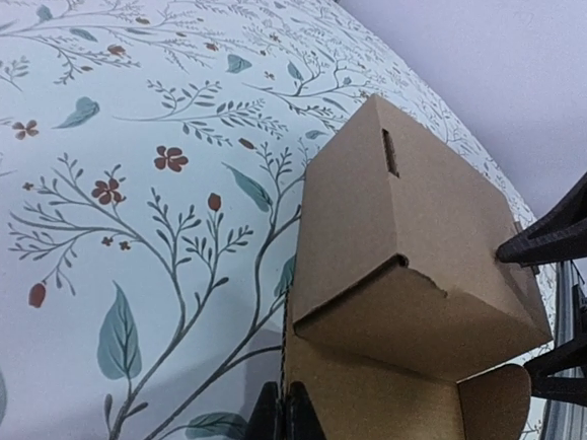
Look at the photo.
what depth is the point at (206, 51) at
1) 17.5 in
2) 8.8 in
2)
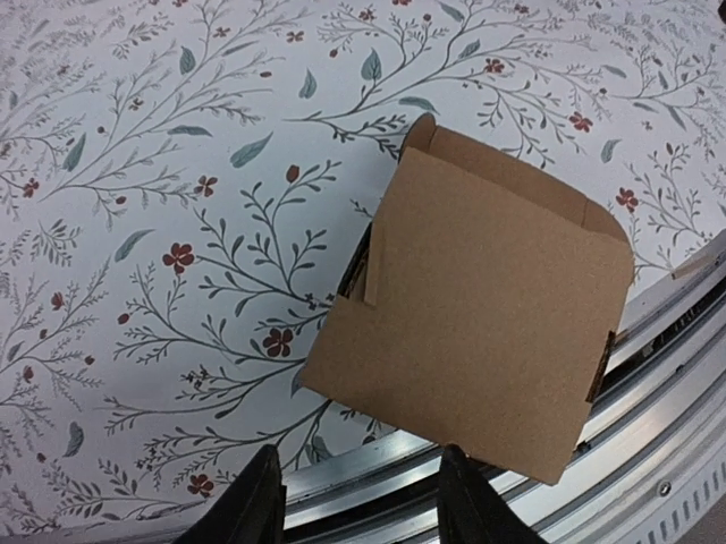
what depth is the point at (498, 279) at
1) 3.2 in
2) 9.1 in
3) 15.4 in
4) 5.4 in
4)
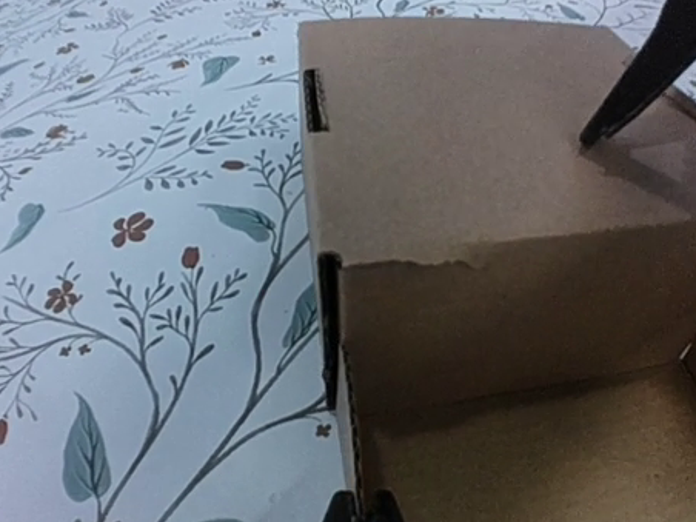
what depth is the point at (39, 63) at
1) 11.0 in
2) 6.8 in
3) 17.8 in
1)
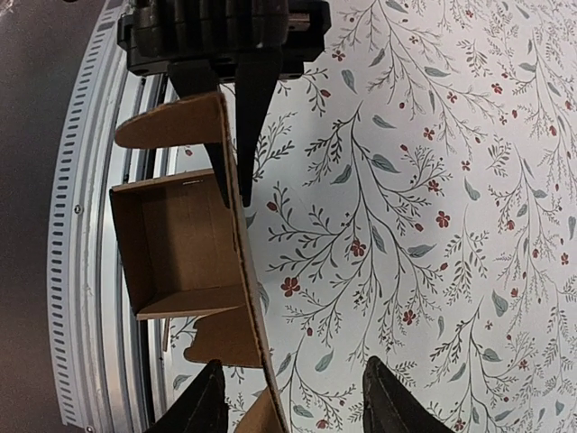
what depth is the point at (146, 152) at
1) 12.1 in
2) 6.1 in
1)
